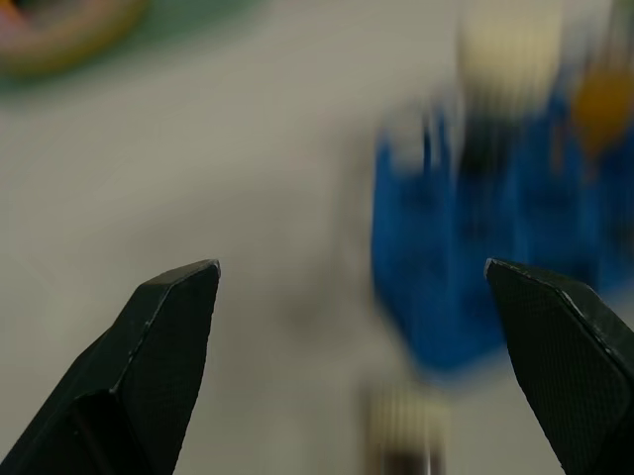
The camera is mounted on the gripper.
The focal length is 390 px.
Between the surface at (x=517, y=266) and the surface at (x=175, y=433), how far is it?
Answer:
Around 3.2 inches
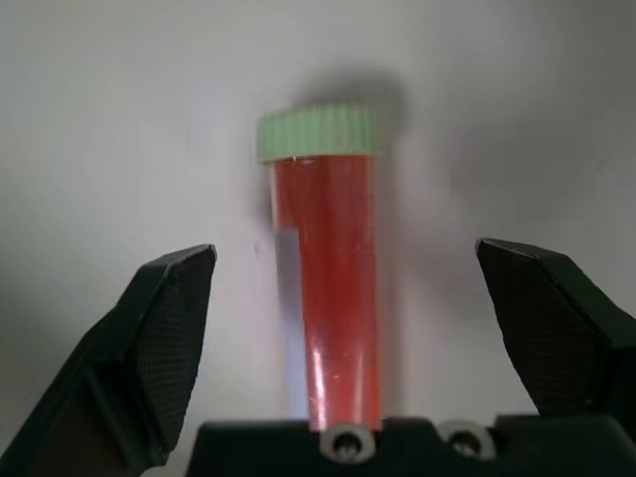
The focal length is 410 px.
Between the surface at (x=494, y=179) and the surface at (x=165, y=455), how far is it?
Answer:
Around 4.1 inches
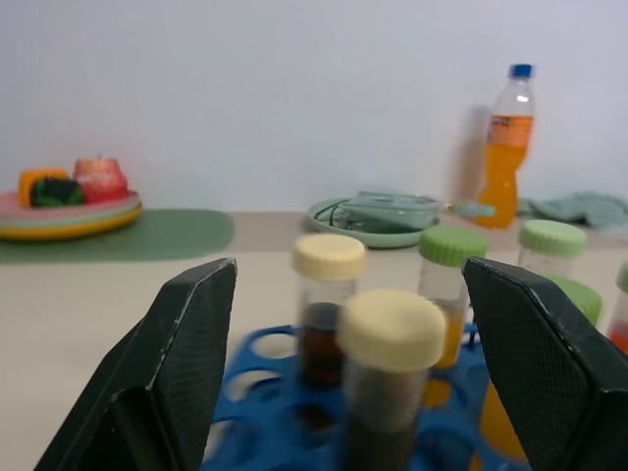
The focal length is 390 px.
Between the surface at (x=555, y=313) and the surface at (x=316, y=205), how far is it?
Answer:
Around 22.2 inches
